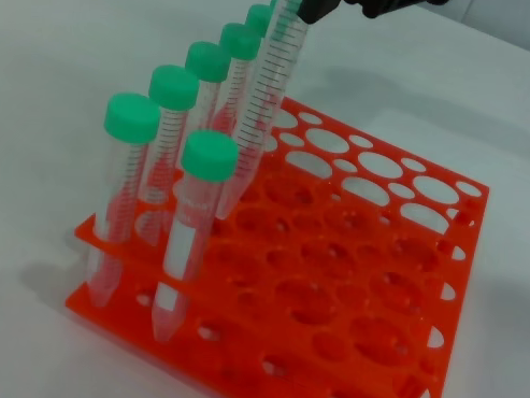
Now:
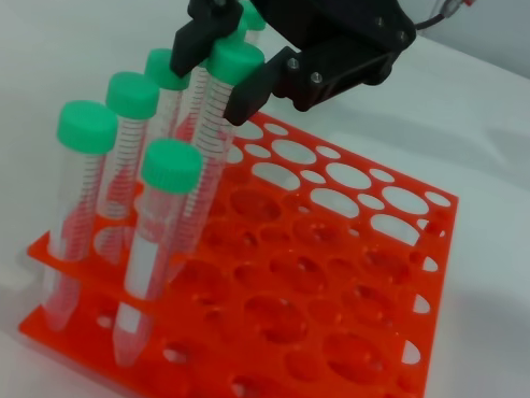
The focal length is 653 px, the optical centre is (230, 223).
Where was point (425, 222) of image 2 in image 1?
[455, 211]
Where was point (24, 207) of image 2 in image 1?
[68, 190]
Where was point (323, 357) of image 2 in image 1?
[349, 339]
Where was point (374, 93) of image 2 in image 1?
[410, 81]
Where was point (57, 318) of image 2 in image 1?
[100, 295]
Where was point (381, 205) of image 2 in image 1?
[411, 195]
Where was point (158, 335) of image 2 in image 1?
[194, 313]
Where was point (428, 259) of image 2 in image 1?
[456, 248]
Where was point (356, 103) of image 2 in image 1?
[391, 92]
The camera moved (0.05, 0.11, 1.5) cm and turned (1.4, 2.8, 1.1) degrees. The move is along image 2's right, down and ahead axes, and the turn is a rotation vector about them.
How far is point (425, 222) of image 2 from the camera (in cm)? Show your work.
Match in image 1: (455, 211)
Lens distortion: small
Corrected for the turn = (455, 211) rotated by (-1.4, -2.8, -1.1) degrees = (420, 223)
Shift in x = 420 - 425 = -5 px, too small to triangulate
Estimated depth ≈ 38.7 cm
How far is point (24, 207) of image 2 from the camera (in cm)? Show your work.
Match in image 1: (68, 190)
Lens distortion: small
Corrected for the turn = (68, 190) rotated by (-1.4, -2.8, -1.1) degrees = (33, 209)
Shift in x = 33 - 24 = 9 px, too small to triangulate
Estimated depth ≈ 37.1 cm
